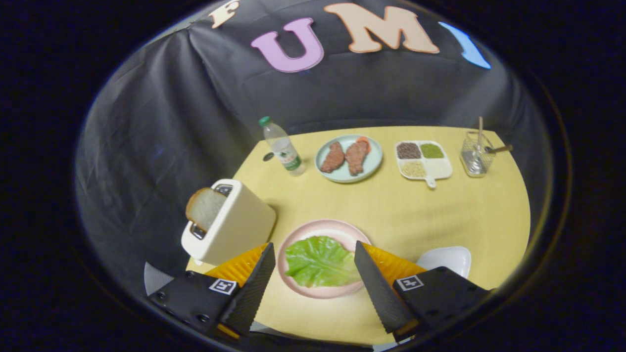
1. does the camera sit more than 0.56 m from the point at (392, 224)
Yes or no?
No
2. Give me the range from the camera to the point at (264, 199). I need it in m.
0.496 m
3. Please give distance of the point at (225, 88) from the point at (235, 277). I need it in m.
0.901 m
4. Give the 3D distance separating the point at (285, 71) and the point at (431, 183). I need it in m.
0.719 m
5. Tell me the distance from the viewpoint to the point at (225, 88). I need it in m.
0.626 m
